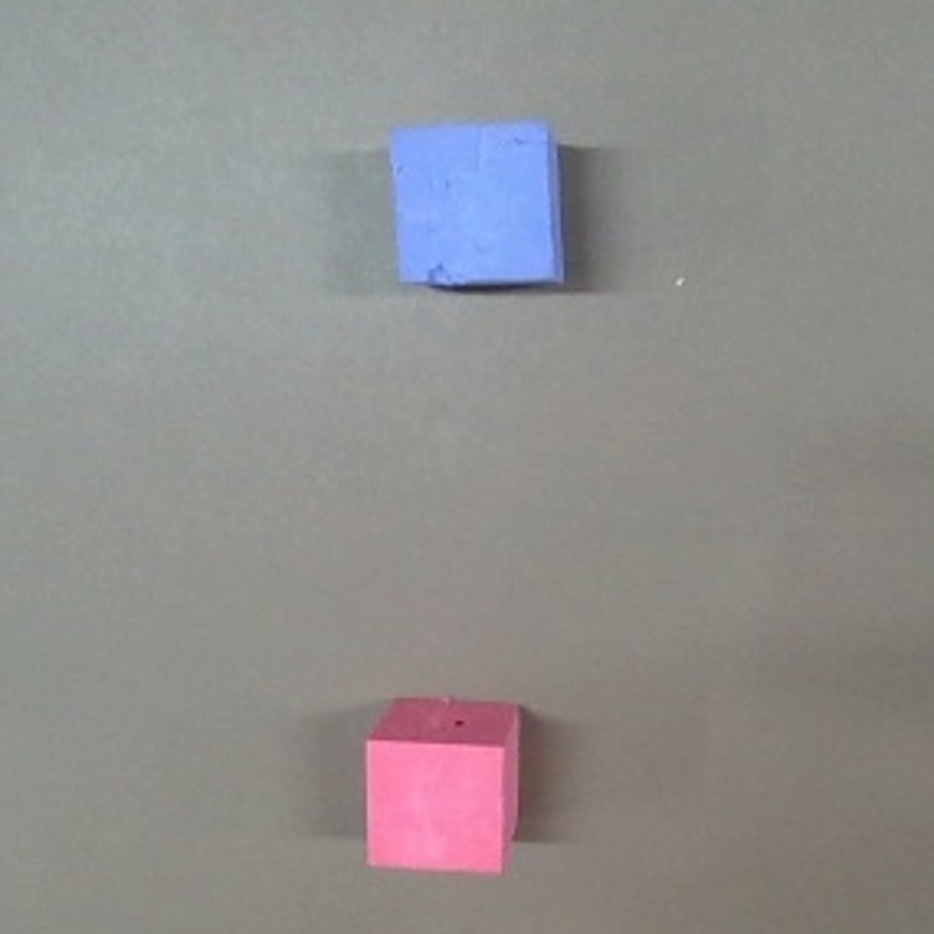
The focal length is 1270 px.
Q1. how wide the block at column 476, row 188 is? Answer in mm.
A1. approx. 63 millimetres

